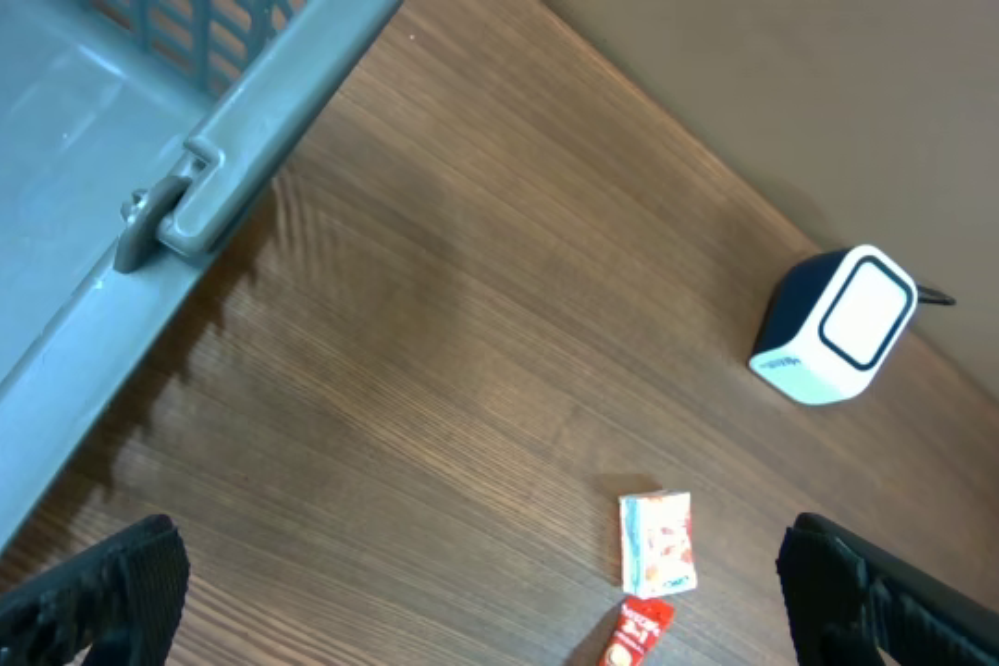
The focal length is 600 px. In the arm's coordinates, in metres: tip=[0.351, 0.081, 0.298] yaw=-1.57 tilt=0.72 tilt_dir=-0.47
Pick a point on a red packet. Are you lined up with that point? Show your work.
Red packet: pixel (646, 613)
Going straight down, the gripper lands at: (299, 465)
Gap right in the picture: about 0.253 m
Gap up in the picture: about -0.108 m
Picture right, in the arm's axes = (cos(yaw), sin(yaw)) = (cos(-1.57), sin(-1.57)) = (0.001, -1.000)
Picture up, in the arm's axes = (-sin(yaw), cos(yaw)) = (1.000, 0.001)
Move = gap right * picture right + gap up * picture up = 0.253 * (0.001, -1.000) + (-0.108) * (1.000, 0.001) = (-0.108, -0.253) m
Goal = tip + move = (0.351, 0.081) + (-0.108, -0.253) = (0.243, -0.172) m
Distance to move = sqrt((-0.108)^2 + (-0.253)^2) = 0.275 m
Lined up (within 0.02 m)? 0.275 >= 0.02, so no
